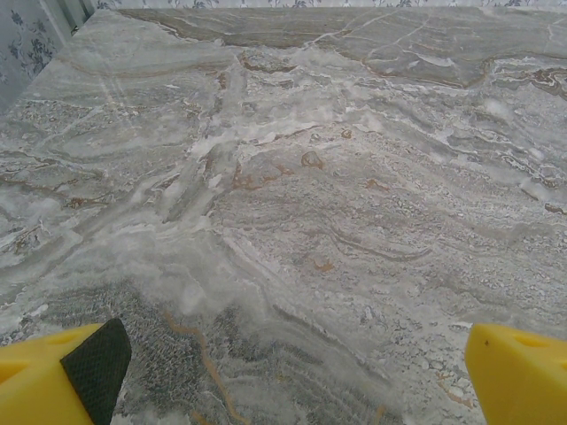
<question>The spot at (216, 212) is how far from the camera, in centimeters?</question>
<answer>19.8 centimeters</answer>
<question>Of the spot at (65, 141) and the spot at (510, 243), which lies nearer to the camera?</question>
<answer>the spot at (510, 243)</answer>
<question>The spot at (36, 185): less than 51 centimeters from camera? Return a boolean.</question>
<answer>true</answer>
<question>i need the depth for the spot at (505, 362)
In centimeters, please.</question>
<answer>7.6 centimeters</answer>
